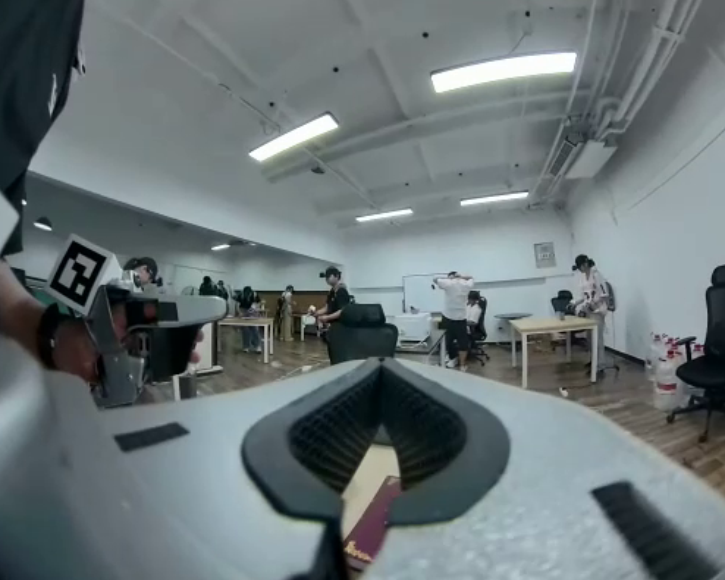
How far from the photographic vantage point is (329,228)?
5.634m

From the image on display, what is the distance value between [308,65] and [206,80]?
1.373 m

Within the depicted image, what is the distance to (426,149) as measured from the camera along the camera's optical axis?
117.59 inches

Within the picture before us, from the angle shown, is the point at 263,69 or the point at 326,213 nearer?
the point at 263,69

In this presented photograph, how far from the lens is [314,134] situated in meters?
1.897

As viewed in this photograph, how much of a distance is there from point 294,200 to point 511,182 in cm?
447.8

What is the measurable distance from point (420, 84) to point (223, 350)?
582.7 cm

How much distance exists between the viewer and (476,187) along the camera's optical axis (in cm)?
347.7

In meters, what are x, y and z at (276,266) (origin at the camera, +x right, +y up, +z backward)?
(-2.580, 0.653, -6.429)

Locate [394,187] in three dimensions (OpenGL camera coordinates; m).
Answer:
(0.653, 2.161, -4.276)

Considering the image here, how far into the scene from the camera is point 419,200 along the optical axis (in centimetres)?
413.7

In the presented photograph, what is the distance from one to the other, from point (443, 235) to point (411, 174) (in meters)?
1.831

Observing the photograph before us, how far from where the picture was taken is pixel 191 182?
259.1 centimetres

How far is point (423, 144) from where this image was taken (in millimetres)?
2879

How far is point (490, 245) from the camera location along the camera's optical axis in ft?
14.560

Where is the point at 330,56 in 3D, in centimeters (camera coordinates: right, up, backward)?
(-41.8, 251.5, -160.8)

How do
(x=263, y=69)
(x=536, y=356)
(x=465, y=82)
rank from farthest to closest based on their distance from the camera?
(x=536, y=356), (x=263, y=69), (x=465, y=82)

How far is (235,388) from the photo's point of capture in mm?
2676

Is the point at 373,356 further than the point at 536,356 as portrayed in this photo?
No

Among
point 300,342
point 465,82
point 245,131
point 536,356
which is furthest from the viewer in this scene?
point 300,342

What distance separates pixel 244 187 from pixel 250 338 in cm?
304.1

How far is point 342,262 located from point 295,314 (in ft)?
6.889

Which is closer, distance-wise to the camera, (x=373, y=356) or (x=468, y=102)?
(x=373, y=356)
